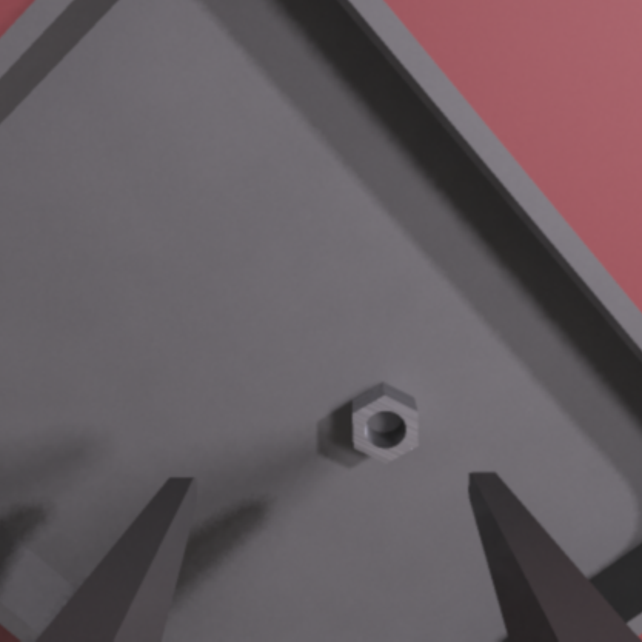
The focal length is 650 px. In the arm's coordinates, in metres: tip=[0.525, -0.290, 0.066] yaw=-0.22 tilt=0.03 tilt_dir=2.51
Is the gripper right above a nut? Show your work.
Nut: pixel (388, 439)
Going straight down, the gripper lands at: (335, 387)
Error right in the image ≈ 0.014 m
Error up in the image ≈ -0.012 m
Image right, in the arm's axes = (cos(yaw), sin(yaw)) = (cos(-0.22), sin(-0.22)) = (0.976, -0.218)
Image up, in the arm's axes = (-sin(yaw), cos(yaw)) = (0.218, 0.976)
Move = error right · image right + error up · image up = 0.014 · (0.976, -0.218) + (-0.012) · (0.218, 0.976) = (0.011, -0.015) m
New position = tip + move = (0.525, -0.290) + (0.011, -0.015) = (0.536, -0.305) m
Distance to move = √(0.011² + (-0.015)²) = 0.019 m
Lined up (within 0.02 m)? 0.019 < 0.02, so yes
